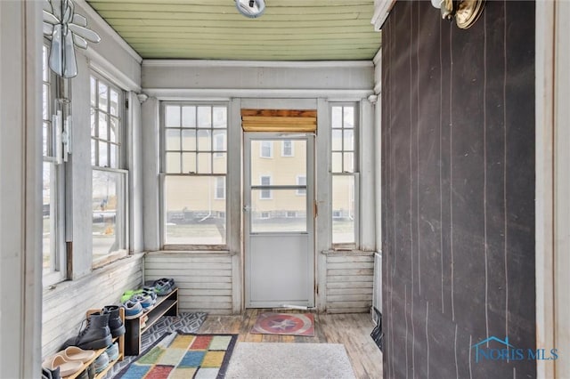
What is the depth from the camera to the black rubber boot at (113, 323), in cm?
218.6
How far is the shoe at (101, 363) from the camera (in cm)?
200.2
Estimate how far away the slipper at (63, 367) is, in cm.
176.6
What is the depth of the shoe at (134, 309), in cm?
238.7
